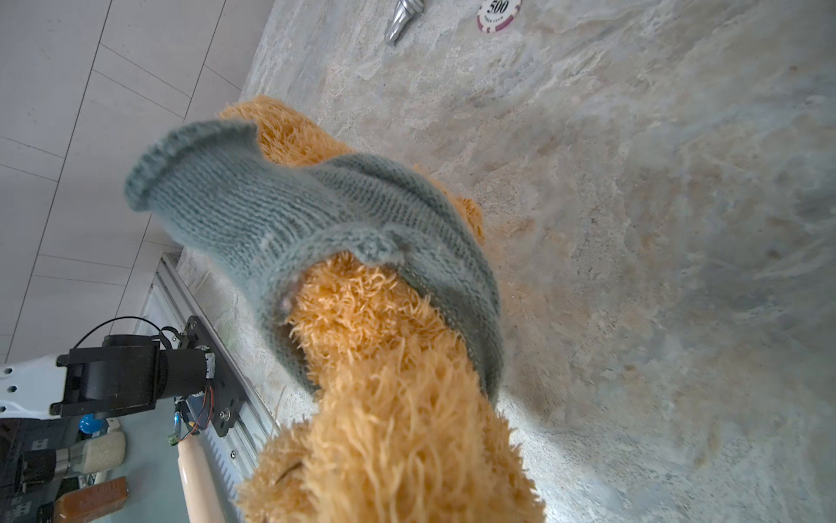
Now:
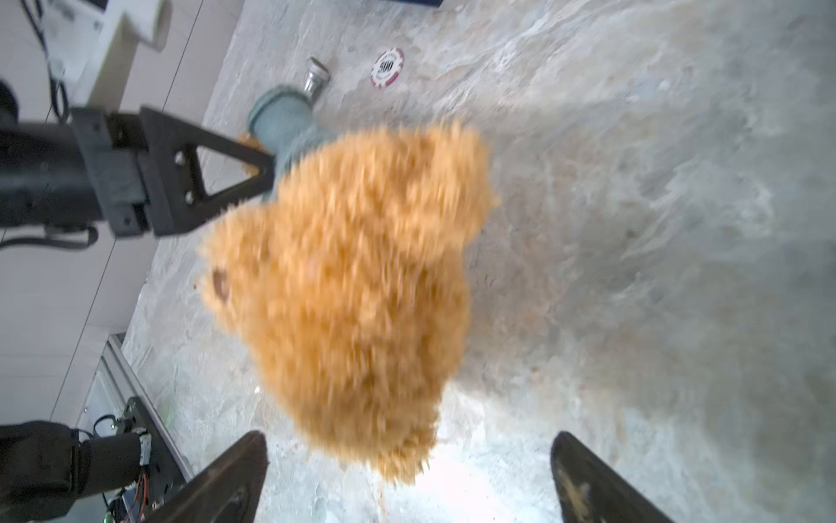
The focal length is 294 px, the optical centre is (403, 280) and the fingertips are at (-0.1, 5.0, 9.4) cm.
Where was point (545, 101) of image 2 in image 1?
[699, 84]
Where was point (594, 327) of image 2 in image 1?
[706, 341]
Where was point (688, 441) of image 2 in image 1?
[785, 462]
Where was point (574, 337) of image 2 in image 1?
[680, 346]
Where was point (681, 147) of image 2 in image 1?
out of view
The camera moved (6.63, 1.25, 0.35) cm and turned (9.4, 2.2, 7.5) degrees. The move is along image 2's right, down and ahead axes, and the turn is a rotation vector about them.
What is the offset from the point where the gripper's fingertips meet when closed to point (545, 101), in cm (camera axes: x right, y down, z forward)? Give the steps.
Match in image 1: (699, 84)
Lens distortion: small
With the camera's turn undone = (699, 84) rotated by (-9.4, -2.2, -7.5) degrees = (630, 122)
Shift in x = 630 - 545 = 85 px
Pixels from centre = 630 - 403 = 227 px
Depth = (focal length * move right - pixels from centre * move ahead) / shift = (294 * 6.63 - 227 * 0.35) / 85 = (1949.22 - 79.45) / 85 = 1869.77 / 85 = 22.0 cm
Right of the camera ≈ 10.7 cm
Down from the camera ≈ -12.6 cm
From the fingertips = (right, down, depth) - fingertips = (10.7, -12.6, 22.0) - (-0.1, 5.0, 9.4) = (10.8, -17.6, 12.6) cm
Is that point where the fingertips would close? no
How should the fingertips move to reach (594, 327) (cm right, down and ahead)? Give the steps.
Match in image 1: (706, 341)
Lens distortion: small
With the camera's turn undone = (706, 341) rotated by (-9.4, -2.2, -7.5) degrees = (702, 350)
Shift in x = 702 - 594 = 108 px
Pixels from centre = 702 - 403 = 299 px
Depth = (focal length * move right - pixels from centre * move ahead) / shift = (294 * 6.63 - 299 * 0.35) / 108 = (1949.22 - 104.65) / 108 = 1844.57 / 108 = 17.1 cm
Right of the camera ≈ 11.2 cm
Down from the camera ≈ 2.5 cm
From the fingertips = (right, down, depth) - fingertips = (11.2, 2.5, 17.1) - (-0.1, 5.0, 9.4) = (11.3, -2.5, 7.7) cm
Is that point where the fingertips would close? no
